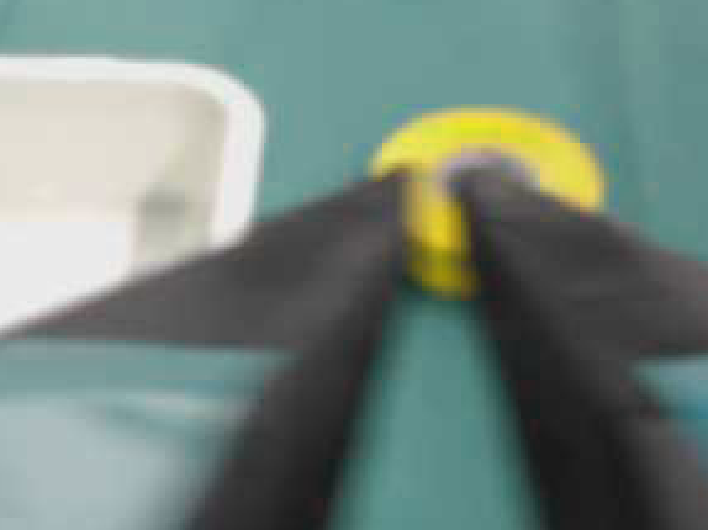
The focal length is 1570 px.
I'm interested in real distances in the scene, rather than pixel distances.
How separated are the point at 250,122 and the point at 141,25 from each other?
125 millimetres

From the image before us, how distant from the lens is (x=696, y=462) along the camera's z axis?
90 millimetres

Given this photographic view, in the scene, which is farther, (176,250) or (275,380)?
(176,250)

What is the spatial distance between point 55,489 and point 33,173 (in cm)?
43.5

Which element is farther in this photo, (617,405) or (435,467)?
(435,467)

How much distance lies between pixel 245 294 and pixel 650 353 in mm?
31

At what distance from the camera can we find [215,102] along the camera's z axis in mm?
494

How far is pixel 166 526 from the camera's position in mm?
92

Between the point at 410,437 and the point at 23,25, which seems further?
the point at 23,25

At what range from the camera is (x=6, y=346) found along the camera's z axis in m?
0.105

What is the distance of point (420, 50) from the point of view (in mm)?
586

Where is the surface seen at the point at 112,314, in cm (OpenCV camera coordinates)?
(-1.7, 0.3, 11.2)

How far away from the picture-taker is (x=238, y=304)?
0.114 m

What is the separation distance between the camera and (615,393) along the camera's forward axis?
0.102 meters

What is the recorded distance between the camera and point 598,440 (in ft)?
0.362

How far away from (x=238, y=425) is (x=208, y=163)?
1.342 feet

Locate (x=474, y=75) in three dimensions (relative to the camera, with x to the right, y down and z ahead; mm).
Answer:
(45, -70, 575)

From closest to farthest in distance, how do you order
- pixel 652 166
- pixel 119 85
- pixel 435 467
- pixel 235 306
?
pixel 235 306 → pixel 435 467 → pixel 119 85 → pixel 652 166

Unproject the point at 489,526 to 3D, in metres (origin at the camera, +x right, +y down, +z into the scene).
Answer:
(0.037, 0.071, 0.434)

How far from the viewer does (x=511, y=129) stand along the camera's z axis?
52.3cm

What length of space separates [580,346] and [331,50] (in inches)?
18.95

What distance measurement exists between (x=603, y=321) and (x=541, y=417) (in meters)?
0.033

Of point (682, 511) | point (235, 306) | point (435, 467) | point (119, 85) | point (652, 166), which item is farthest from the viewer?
point (652, 166)
